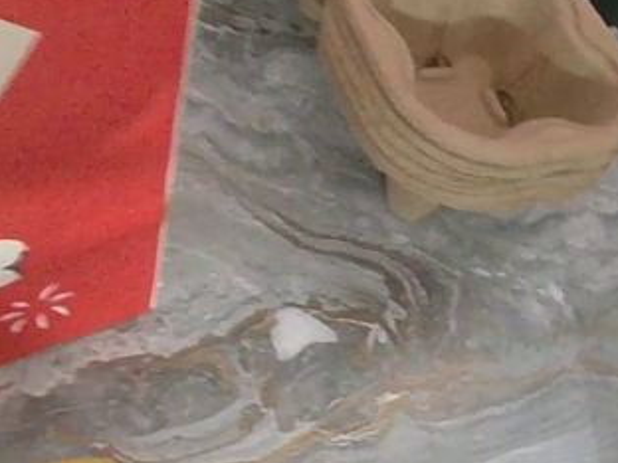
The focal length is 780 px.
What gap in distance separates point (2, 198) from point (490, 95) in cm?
19.4

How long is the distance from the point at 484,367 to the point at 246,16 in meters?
0.182

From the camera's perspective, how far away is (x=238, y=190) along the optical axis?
292 millimetres

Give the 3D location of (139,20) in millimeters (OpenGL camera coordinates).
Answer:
(-32, 40, -153)

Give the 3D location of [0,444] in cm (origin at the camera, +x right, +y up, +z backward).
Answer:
(-8.4, -5.8, -22.8)

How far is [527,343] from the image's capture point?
0.281m

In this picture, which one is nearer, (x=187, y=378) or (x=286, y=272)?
(x=187, y=378)

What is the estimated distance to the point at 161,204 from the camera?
0.208 metres

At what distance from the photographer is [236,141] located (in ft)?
0.998

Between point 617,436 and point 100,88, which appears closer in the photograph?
point 100,88

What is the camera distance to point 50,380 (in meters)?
0.241

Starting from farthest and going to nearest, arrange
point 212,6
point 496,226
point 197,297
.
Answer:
point 212,6 → point 496,226 → point 197,297

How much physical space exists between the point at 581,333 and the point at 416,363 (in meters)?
0.070

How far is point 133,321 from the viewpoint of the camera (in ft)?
0.840

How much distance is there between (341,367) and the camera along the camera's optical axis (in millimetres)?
261

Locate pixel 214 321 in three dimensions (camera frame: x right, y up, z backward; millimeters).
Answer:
(-30, -29, -261)

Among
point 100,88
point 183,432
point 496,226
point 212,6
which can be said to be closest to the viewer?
point 100,88

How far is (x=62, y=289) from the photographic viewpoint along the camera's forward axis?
0.219 metres

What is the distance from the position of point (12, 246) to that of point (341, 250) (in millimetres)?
125

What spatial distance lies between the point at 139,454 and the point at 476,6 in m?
0.203

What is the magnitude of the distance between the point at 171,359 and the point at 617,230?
0.631 ft

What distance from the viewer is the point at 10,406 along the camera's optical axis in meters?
0.235

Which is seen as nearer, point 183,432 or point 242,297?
point 183,432
